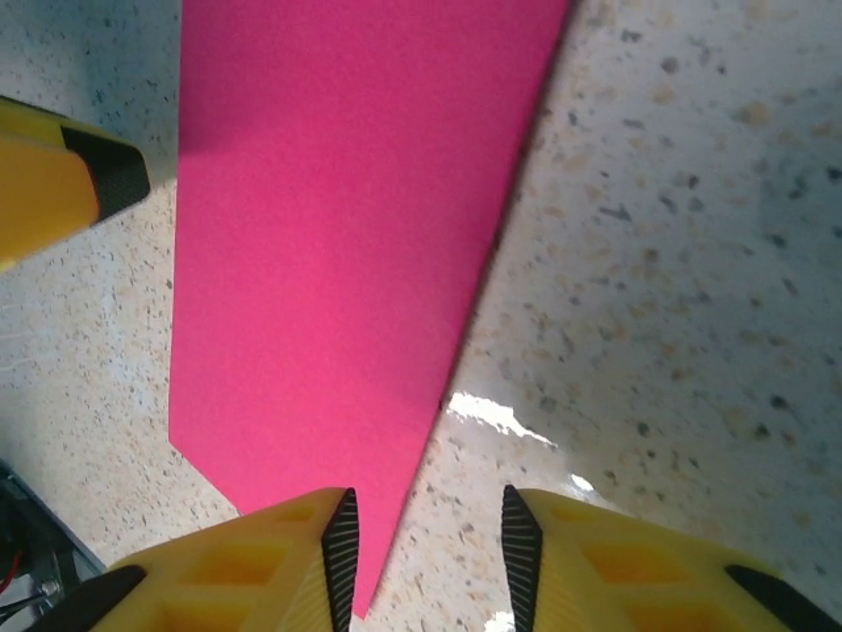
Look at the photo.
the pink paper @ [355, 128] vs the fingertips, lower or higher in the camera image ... Higher
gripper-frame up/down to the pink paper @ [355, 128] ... Up by 60 mm
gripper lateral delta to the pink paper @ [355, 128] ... Left by 17 mm
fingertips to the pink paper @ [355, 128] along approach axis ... 54 mm
